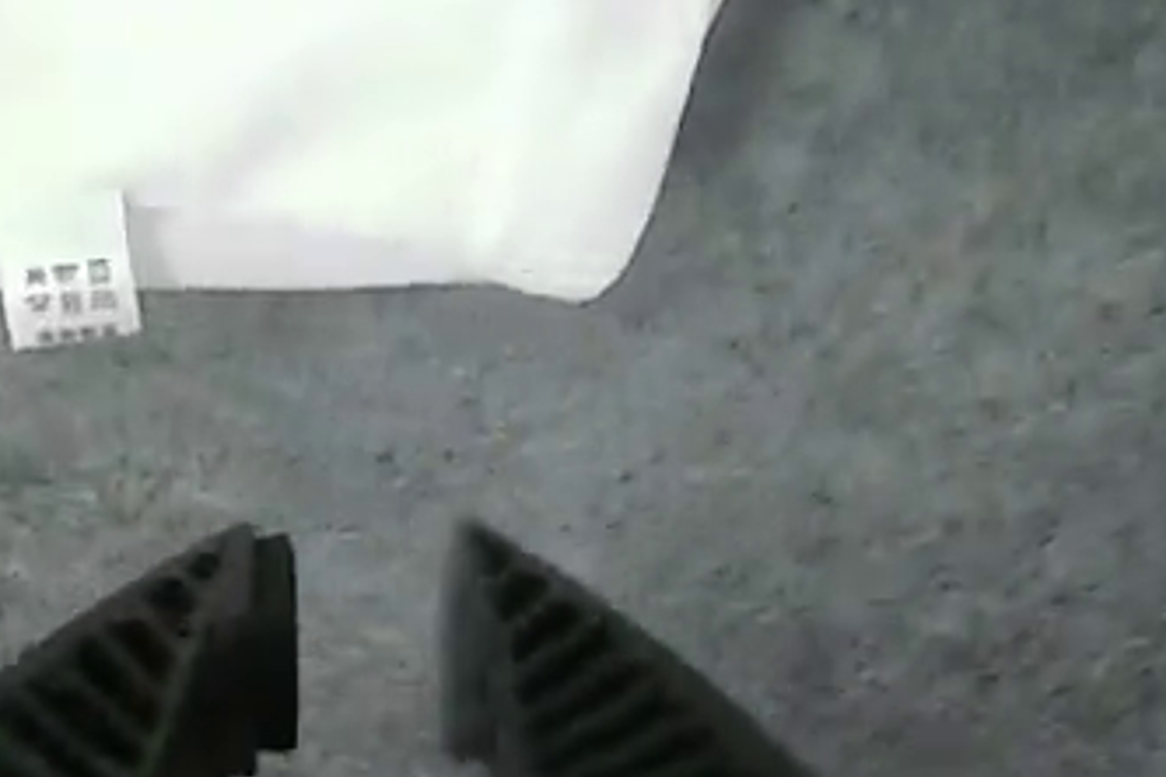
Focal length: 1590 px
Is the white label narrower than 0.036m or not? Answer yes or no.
Yes
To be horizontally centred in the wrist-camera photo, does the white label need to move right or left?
Right
